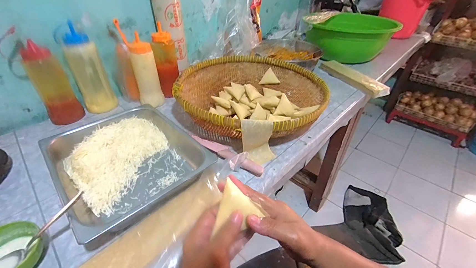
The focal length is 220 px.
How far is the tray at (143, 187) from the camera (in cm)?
48.8
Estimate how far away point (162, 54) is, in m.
0.701
